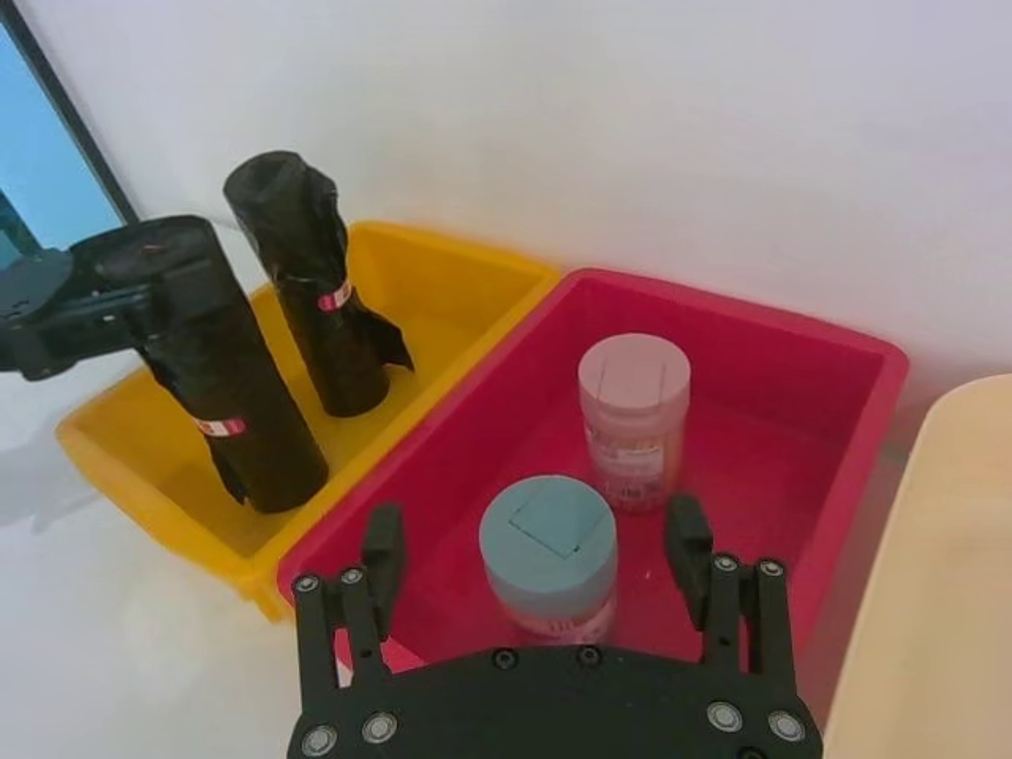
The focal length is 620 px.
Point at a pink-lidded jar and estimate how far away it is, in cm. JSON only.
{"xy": [634, 375], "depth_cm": 27.6}
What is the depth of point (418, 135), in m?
0.397
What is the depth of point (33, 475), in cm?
39.6
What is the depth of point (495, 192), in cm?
38.7
